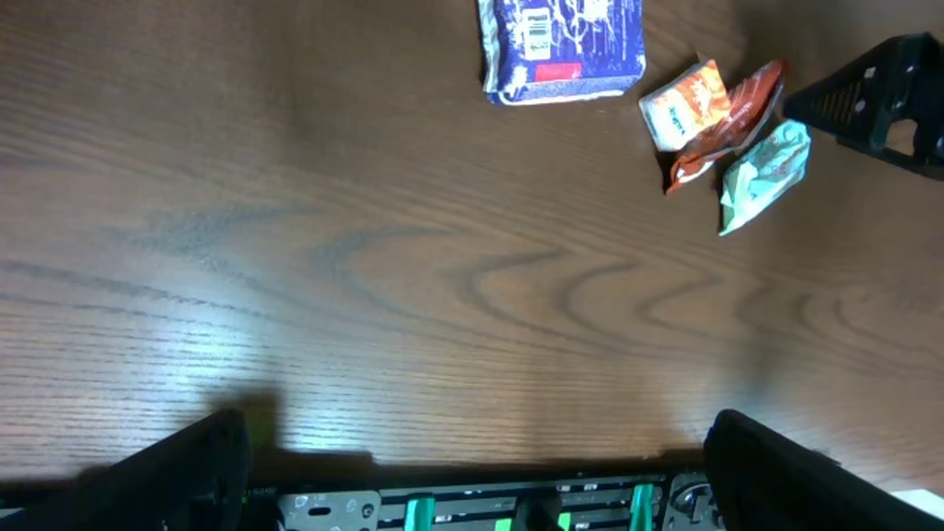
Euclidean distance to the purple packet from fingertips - 0.324 m
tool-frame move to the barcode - 0.048 m right, 0.074 m up, 0.308 m forward
